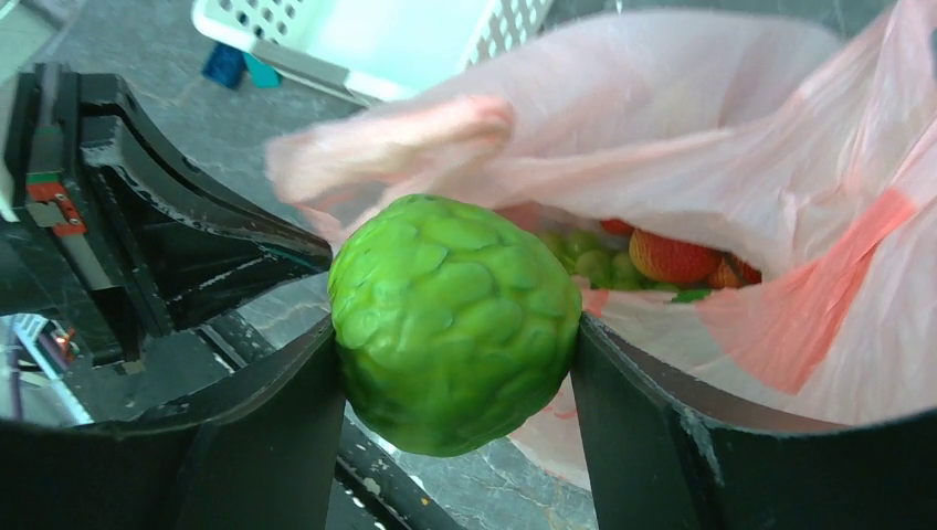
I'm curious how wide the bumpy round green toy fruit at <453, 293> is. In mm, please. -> Around 65 mm
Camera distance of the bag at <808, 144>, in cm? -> Around 15.7 cm
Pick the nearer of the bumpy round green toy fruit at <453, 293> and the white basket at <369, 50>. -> The bumpy round green toy fruit
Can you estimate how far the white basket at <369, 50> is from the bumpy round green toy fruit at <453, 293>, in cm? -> Around 31.5 cm
